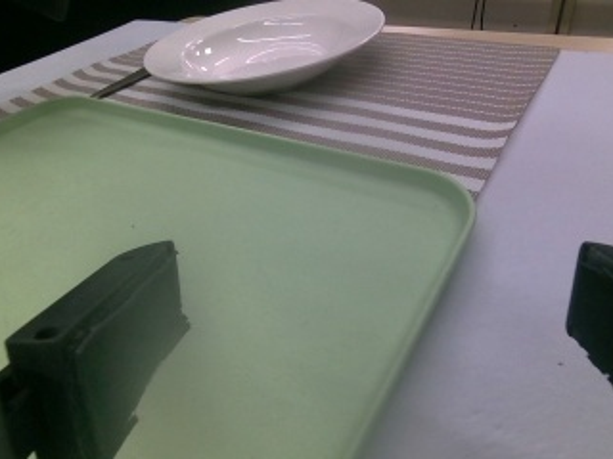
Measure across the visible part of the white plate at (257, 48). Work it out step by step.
Real size ≈ 19.0 cm
Edges: (147, 67), (379, 28)
Apparent size = √((379 - 147)² + (67 - 28)²) = 235 px
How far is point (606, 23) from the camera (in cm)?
110.7
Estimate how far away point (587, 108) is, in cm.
26.6
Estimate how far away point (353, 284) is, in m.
0.18
